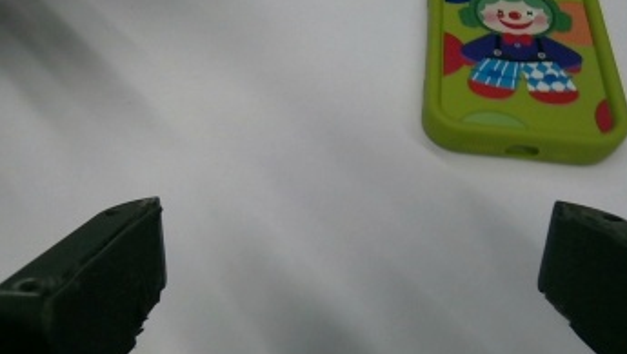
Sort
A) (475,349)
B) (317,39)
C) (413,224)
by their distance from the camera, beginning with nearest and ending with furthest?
(475,349) < (413,224) < (317,39)

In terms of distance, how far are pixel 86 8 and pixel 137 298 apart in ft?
0.732

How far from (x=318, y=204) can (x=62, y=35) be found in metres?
0.182

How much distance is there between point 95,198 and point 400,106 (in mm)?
136

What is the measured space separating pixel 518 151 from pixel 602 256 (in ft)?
0.286

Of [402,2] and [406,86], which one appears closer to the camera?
[406,86]

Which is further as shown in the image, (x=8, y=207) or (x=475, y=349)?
(x=8, y=207)

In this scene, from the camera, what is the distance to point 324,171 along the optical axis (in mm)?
160

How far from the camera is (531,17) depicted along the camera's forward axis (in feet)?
0.595

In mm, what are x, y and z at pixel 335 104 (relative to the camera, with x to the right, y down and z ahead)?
(10, -32, 178)

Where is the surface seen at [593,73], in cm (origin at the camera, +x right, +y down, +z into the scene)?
(11.5, -4.3, 16.2)

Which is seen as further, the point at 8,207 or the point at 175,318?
the point at 8,207

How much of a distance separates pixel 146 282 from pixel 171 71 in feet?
0.476

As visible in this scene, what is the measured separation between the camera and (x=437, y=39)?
178mm

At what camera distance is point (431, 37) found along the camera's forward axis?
17.9 cm

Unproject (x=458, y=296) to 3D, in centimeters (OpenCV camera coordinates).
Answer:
(4.8, 4.0, 13.1)

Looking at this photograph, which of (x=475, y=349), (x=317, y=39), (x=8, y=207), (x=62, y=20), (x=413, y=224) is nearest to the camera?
(x=475, y=349)

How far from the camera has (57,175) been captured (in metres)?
0.172

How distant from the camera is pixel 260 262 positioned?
0.470ft

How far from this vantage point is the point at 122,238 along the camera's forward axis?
0.072m

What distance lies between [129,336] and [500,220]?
0.409 ft

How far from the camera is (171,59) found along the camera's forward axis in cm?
20.2

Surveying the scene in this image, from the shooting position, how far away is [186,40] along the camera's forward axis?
0.209 meters
